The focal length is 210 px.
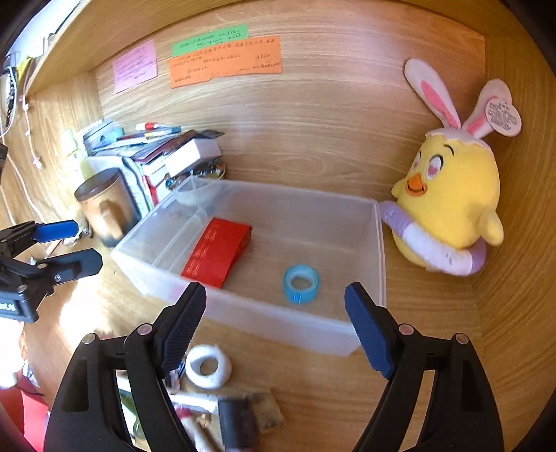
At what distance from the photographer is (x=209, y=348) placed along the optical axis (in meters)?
0.16

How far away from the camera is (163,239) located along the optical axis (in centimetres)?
25.4

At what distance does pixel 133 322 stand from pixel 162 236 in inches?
4.64

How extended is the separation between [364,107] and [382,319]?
0.952 ft

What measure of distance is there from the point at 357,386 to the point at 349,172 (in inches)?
11.84

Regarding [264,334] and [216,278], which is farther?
[216,278]

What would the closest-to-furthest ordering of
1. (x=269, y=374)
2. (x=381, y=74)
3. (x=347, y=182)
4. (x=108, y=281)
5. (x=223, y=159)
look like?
(x=269, y=374) < (x=381, y=74) < (x=108, y=281) < (x=347, y=182) < (x=223, y=159)

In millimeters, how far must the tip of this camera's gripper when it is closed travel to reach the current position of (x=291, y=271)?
100

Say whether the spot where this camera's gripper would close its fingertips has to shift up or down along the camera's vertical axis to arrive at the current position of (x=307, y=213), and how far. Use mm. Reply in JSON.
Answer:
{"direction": "up", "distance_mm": 58}

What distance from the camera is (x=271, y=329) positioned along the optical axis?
0.17 m

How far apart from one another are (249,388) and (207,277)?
13.1cm

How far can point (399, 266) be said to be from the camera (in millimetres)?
245

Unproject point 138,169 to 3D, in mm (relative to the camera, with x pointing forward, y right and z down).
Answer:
(298, -227, -102)

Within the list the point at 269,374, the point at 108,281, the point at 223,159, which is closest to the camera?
the point at 269,374

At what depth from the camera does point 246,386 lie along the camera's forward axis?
15.5 cm

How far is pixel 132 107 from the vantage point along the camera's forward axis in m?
0.34

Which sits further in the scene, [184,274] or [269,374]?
[184,274]

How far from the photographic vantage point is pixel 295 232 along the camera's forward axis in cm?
29.3

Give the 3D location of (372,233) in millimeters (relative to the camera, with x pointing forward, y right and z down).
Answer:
(211, 104, 3)

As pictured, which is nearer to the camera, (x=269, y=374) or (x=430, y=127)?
(x=269, y=374)

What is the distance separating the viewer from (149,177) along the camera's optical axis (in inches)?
12.32

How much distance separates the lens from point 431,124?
0.23 metres

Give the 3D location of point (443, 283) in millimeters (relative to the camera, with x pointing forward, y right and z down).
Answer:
(215, 227, 70)

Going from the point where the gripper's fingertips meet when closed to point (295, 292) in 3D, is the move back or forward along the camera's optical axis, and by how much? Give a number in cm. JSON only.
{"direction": "forward", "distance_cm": 8.1}

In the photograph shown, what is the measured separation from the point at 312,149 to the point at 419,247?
0.723ft

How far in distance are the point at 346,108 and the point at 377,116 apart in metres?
0.05

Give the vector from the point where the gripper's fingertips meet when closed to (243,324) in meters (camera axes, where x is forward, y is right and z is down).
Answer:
(0.052, -0.028, 0.049)
